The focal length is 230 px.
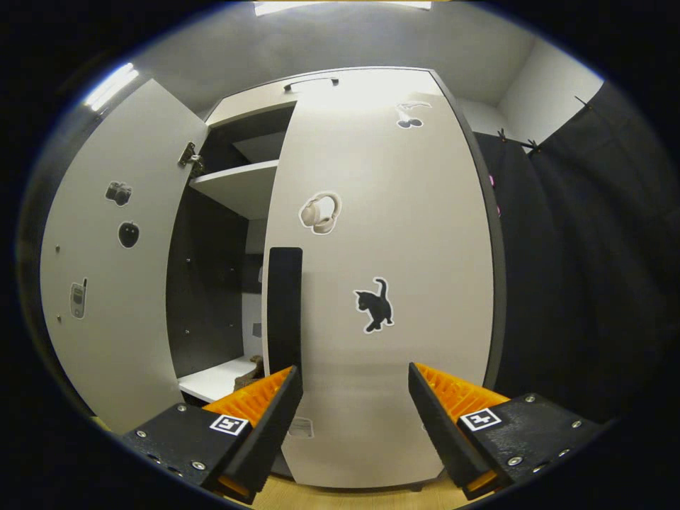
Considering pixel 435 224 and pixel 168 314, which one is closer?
pixel 435 224

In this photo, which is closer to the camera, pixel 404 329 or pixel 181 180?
pixel 404 329

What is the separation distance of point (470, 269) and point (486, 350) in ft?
0.35

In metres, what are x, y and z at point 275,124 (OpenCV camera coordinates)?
(-0.151, -0.341, 0.425)

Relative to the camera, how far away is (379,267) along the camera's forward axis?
8.92 inches

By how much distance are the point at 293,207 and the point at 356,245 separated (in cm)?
9.1

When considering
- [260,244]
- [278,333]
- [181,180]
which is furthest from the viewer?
[260,244]

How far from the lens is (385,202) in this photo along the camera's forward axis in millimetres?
240

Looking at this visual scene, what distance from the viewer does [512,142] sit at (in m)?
0.77

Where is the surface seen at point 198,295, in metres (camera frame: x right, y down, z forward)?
(-0.323, 0.100, 0.437)

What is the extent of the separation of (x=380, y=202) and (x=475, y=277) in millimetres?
140

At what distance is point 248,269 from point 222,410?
0.58 meters

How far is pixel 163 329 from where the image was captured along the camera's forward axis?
311mm

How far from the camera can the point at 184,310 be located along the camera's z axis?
1.262 ft

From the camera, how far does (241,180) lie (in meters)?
0.40

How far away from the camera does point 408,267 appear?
222 mm

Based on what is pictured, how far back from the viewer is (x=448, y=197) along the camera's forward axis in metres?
0.23

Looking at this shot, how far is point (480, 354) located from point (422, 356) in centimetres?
7.0

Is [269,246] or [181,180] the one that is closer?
[269,246]

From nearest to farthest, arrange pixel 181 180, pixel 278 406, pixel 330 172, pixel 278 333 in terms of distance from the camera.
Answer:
pixel 278 406
pixel 278 333
pixel 330 172
pixel 181 180

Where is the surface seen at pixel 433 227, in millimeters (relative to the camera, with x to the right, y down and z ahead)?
(100, -35, 227)

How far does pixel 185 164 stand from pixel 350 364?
0.50 m

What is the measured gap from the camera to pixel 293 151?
11.01 inches
